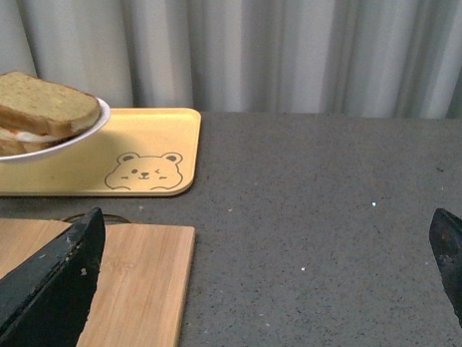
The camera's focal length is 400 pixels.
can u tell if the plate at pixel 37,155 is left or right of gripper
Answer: Left
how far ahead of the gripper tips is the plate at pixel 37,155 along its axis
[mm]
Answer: 270 mm
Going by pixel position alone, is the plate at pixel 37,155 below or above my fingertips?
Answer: Above
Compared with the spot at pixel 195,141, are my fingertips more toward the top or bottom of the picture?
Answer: Bottom
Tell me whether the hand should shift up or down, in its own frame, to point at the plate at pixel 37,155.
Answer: Down
